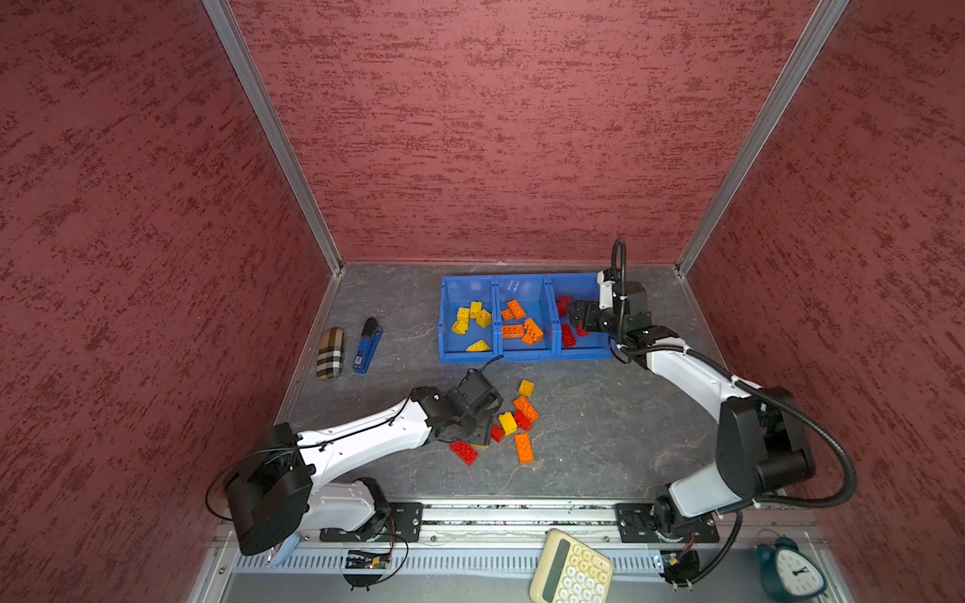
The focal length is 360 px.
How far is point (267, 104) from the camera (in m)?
0.854
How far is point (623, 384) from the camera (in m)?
0.964
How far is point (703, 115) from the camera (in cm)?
88.1
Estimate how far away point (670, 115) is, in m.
0.880
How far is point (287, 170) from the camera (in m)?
0.976
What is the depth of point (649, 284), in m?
1.193
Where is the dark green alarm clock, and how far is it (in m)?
(788, 573), 0.672 m
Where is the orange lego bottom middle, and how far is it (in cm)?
(523, 444), 85.7 cm
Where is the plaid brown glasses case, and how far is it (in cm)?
(331, 343), 100.1 cm
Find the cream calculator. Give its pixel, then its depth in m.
(568, 569), 0.692 m
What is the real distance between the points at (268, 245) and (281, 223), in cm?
8.6
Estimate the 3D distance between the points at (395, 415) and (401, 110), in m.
0.712
